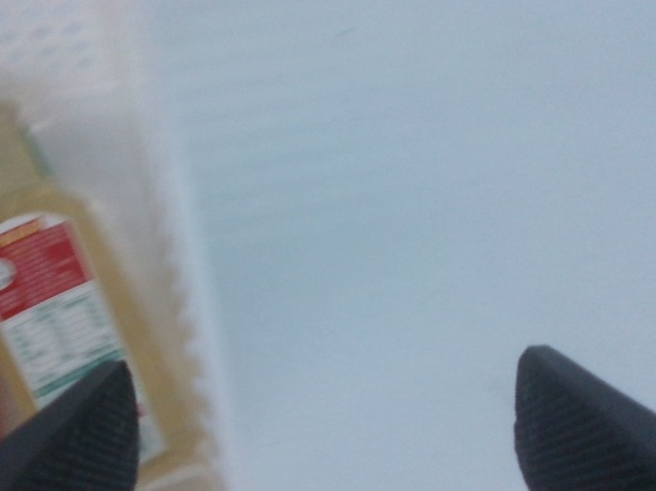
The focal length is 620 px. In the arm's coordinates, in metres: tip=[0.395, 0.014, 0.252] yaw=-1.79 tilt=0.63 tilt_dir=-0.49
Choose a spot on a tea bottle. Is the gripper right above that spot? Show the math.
Tea bottle: pixel (41, 286)
Going straight down, the gripper lands at: (244, 401)
Gap right in the picture ≈ -0.086 m
Gap up in the picture ≈ 0.047 m
Picture right, in the arm's axes = (cos(yaw), sin(yaw)) = (cos(-1.79), sin(-1.79)) = (-0.217, -0.976)
Picture up, in the arm's axes = (-sin(yaw), cos(yaw)) = (0.976, -0.217)
Move = gap right × picture right + gap up × picture up = -0.086 × (-0.217, -0.976) + 0.047 × (0.976, -0.217) = (0.065, 0.074) m
New position = tip + move = (0.395, 0.014) + (0.065, 0.074) = (0.460, 0.088) m
Distance to move = √(0.065² + 0.074²) = 0.098 m
Lined up (within 0.02 m)? 0.098 ≥ 0.02, so no
